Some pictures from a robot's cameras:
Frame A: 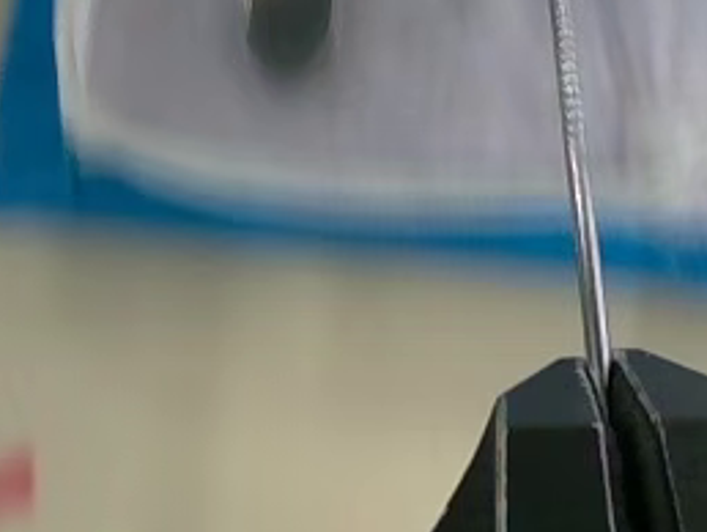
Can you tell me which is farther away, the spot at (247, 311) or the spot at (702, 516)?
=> The spot at (247, 311).
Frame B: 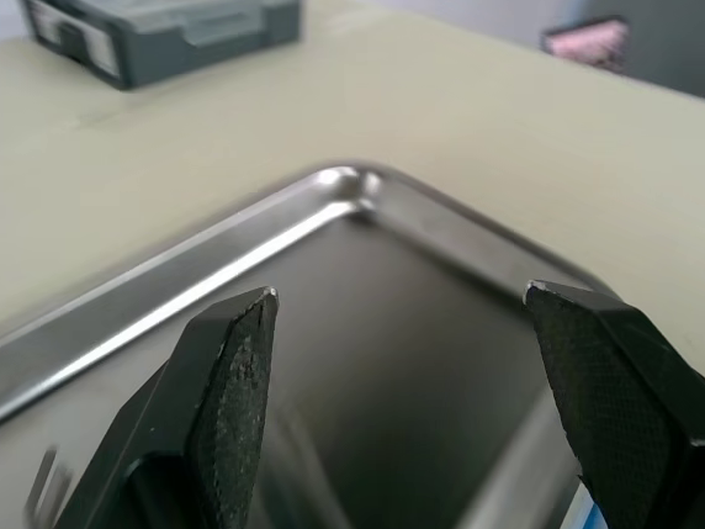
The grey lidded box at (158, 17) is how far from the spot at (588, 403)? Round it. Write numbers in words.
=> Forty-five centimetres.
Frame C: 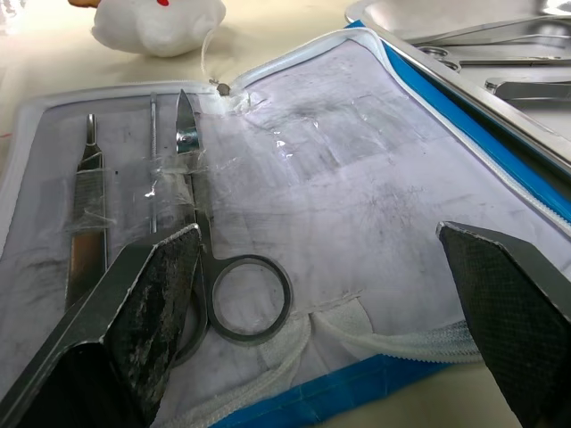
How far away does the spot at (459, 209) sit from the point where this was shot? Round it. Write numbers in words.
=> Eleven centimetres.
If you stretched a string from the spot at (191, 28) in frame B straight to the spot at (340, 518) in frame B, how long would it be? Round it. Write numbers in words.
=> Forty-two centimetres.
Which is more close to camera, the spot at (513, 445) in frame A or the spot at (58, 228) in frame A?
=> The spot at (513, 445) in frame A.
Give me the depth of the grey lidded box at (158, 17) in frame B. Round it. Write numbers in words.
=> Forty centimetres.
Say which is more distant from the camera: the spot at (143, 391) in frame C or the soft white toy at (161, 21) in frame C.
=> The soft white toy at (161, 21) in frame C.
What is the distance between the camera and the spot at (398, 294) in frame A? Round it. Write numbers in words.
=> Fourteen centimetres.
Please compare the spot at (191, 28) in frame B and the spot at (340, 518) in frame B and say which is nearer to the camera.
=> The spot at (340, 518) in frame B.
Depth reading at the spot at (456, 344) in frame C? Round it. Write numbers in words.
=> Eight centimetres.
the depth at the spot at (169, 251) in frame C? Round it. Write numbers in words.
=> Eight centimetres.
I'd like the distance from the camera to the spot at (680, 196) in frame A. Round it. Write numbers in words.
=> Fourteen centimetres.
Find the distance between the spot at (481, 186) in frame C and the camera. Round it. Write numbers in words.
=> Twelve centimetres.
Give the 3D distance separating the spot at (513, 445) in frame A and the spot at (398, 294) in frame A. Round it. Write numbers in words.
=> Seven centimetres.
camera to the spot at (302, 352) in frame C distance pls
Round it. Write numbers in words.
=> Nine centimetres.
